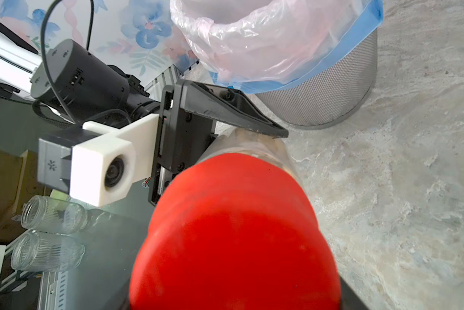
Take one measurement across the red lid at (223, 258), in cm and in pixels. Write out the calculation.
Actual span: about 5.7 cm
Edges: (137, 258), (333, 258)
Apparent span = 333 - 137 = 196 px
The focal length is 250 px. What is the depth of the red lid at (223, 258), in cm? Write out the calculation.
Depth = focal length * actual span / apparent span = 250 * 5.7 / 196 = 7.3 cm
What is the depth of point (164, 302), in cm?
7.2
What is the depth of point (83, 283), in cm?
63.1
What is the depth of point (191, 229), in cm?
7.0
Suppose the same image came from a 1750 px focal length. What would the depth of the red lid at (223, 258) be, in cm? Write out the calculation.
Depth = focal length * actual span / apparent span = 1750 * 5.7 / 196 = 50.9 cm
